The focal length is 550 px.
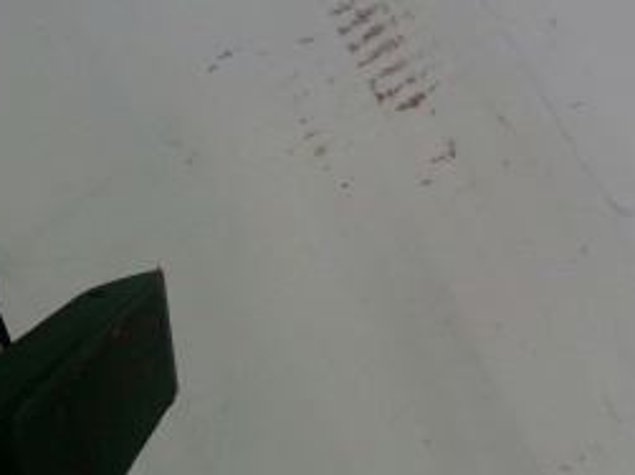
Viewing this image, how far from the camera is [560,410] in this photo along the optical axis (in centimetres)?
24.9

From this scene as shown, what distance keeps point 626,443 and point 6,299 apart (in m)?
0.319

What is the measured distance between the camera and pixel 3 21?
333 mm

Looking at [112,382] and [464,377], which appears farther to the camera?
[464,377]

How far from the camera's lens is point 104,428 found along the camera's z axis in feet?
0.247

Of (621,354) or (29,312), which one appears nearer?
(621,354)

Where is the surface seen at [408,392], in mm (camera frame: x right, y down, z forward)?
(45, 76, 262)

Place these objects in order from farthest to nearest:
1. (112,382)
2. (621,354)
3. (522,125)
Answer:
1. (522,125)
2. (621,354)
3. (112,382)

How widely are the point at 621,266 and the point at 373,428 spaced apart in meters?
0.146

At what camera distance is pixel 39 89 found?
322mm

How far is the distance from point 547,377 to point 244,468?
0.154 m

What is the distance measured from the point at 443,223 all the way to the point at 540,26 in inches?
4.73

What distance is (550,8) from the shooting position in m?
0.286

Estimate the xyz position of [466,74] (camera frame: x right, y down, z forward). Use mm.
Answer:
(80, -86, 287)

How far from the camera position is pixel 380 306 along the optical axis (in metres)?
0.272

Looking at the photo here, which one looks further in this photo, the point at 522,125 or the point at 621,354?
the point at 522,125

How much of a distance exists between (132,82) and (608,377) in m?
0.292

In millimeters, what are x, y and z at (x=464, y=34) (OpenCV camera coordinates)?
(79, -109, 291)

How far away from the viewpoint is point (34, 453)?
6.2cm

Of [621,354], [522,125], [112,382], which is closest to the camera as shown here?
[112,382]

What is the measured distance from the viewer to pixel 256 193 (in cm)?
29.3

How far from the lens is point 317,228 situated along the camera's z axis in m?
0.284

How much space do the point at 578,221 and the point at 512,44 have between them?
101 mm
